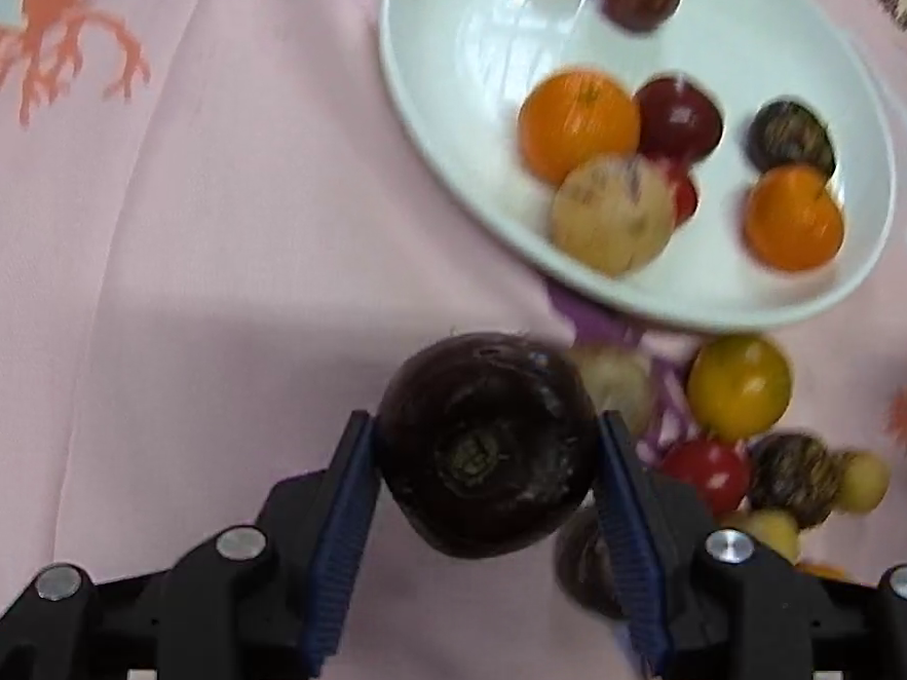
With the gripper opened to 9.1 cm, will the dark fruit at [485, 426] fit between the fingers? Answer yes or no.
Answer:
yes
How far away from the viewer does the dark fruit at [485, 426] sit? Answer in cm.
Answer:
approximately 10.6 cm
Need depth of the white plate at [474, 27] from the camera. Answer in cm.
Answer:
approximately 27.3 cm
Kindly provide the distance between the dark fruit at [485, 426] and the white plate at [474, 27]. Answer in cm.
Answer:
approximately 21.5 cm
